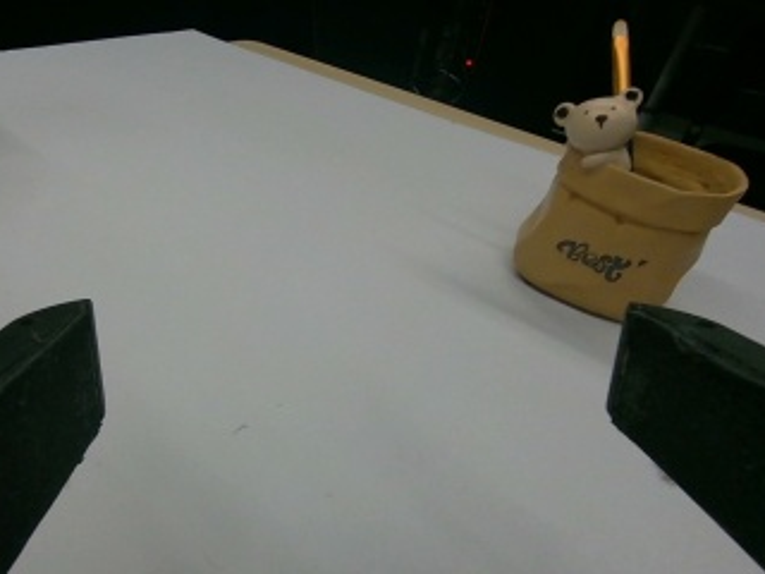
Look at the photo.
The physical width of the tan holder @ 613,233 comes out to 7.4 cm.
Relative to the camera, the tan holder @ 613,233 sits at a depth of 24.3 cm.
